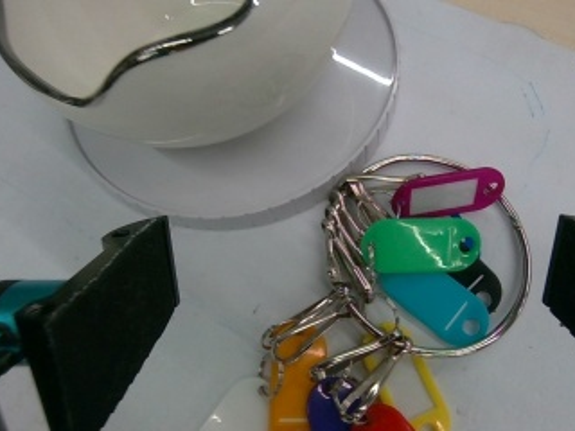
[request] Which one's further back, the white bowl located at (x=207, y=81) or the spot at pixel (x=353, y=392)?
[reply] The spot at pixel (x=353, y=392).
